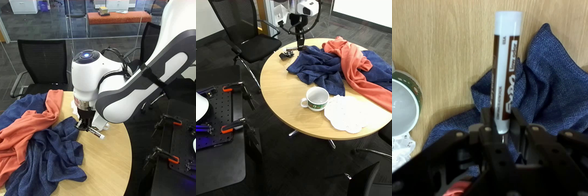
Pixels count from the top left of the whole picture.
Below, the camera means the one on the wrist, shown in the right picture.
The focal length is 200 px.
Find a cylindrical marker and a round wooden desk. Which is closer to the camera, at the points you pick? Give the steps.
Cylindrical marker: pixel (506, 71), depth ≈ 14.2 cm
Round wooden desk: pixel (442, 35), depth ≈ 38.7 cm
Comparison: 14.2 < 38.7
Closer: cylindrical marker
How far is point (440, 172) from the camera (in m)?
0.101
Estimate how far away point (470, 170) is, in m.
0.459
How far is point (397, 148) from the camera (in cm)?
47.3
